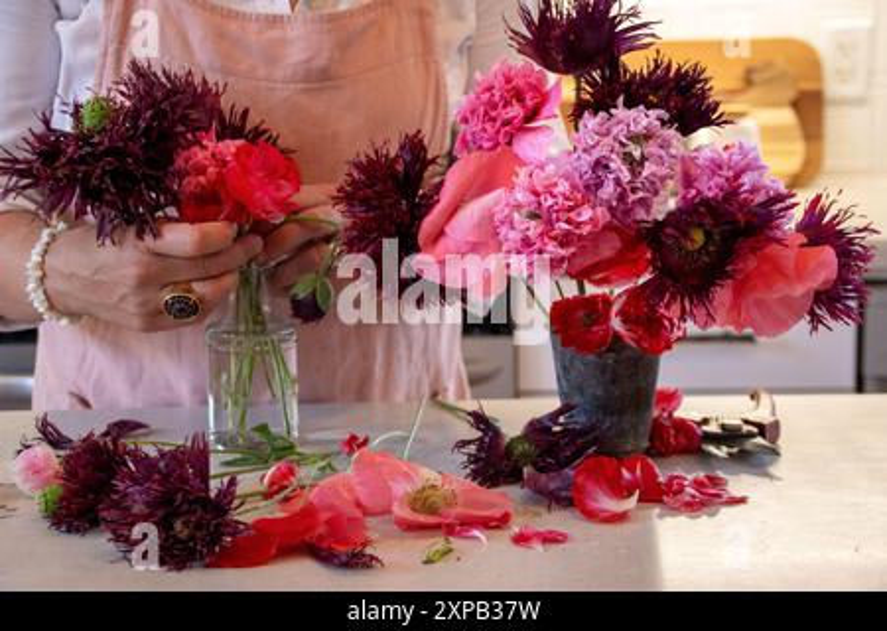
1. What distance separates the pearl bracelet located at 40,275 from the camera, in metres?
It's 1.564 metres away.
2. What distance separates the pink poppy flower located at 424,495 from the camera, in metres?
It's 1.363 metres away.
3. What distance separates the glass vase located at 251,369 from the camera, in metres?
It's 1.530 metres away.
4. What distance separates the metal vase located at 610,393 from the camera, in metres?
It's 1.444 metres away.
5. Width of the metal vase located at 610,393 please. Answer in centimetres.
About 7.2 centimetres, judging by the image.
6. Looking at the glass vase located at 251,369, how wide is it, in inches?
Close to 2.6 inches.
